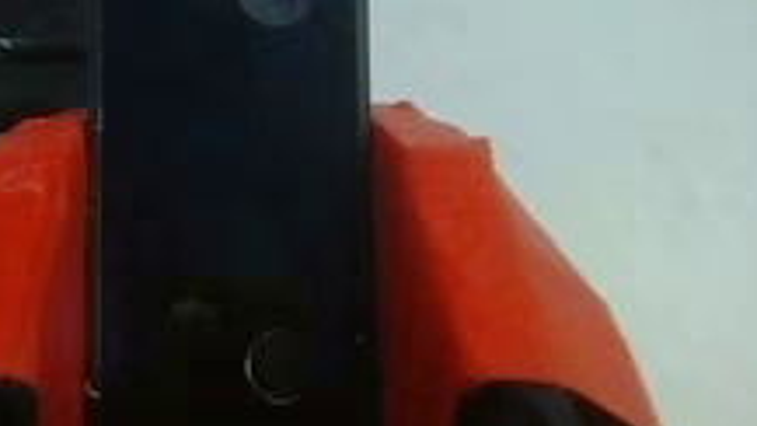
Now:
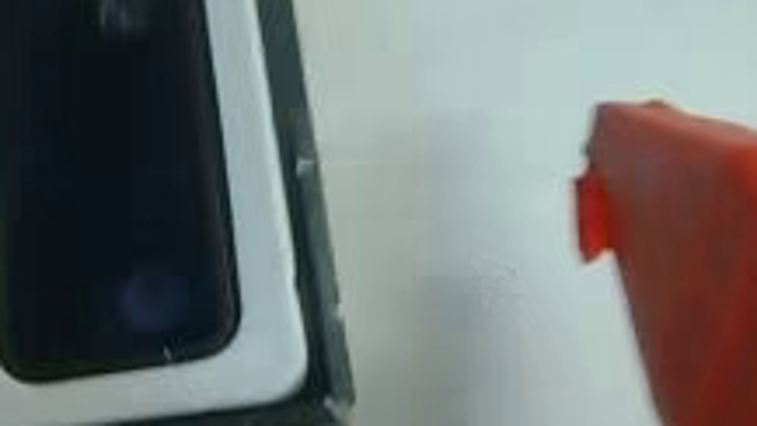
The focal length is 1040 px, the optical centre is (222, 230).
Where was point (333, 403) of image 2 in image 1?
out of view
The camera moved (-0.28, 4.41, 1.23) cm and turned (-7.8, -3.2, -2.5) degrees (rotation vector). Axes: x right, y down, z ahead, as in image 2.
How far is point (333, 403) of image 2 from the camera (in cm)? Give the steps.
In image 1: out of view, so can't triangulate
Depth by eye ≈ 11.3 cm
